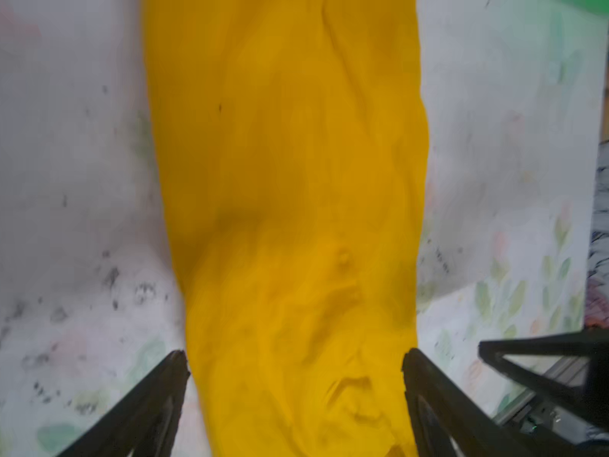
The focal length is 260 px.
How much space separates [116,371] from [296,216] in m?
0.120

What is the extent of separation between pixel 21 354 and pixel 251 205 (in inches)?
4.62

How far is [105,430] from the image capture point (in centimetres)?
6.2

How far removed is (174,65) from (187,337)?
4.98 inches

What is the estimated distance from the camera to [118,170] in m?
0.118

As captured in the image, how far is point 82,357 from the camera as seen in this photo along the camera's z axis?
120mm

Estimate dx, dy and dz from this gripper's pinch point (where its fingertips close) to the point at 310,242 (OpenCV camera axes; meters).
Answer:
(0.007, -0.040, 0.071)

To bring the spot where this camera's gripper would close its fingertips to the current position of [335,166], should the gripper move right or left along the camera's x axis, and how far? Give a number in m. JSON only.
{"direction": "right", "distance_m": 0.024}

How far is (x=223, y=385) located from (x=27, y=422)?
8.5cm

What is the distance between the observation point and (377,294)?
0.683 ft

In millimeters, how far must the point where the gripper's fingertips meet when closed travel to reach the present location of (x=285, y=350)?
79

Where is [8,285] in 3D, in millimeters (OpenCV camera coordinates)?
(-124, 22, 104)

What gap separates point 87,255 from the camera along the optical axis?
0.116 metres

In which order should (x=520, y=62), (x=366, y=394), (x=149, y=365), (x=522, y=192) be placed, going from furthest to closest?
1. (x=522, y=192)
2. (x=520, y=62)
3. (x=366, y=394)
4. (x=149, y=365)

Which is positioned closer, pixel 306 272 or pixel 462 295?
pixel 306 272

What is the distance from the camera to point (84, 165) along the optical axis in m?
0.112

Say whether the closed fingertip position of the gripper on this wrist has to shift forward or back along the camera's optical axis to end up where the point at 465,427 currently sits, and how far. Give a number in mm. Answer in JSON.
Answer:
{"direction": "back", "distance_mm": 30}

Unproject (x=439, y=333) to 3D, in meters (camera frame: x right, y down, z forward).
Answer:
(0.135, 0.097, 0.264)

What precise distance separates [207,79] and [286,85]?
1.77 inches

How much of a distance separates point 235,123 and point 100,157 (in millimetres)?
65

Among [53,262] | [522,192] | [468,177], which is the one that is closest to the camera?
[53,262]

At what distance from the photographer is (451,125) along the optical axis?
0.239 metres

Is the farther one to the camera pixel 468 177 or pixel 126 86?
pixel 468 177

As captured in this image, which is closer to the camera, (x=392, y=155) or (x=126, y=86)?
(x=126, y=86)

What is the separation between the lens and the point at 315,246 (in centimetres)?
17.0

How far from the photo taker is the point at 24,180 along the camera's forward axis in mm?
103

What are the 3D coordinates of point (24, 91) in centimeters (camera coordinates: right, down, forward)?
(-11.5, -5.2, 10.0)
